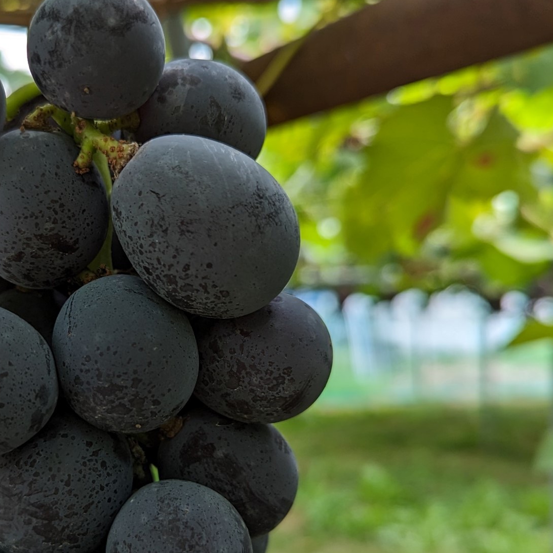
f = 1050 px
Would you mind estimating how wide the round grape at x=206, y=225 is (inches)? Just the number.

1

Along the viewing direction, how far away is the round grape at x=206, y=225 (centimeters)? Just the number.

19

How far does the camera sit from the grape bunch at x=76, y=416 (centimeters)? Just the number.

20

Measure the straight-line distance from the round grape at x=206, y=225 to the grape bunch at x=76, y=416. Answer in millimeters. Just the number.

46

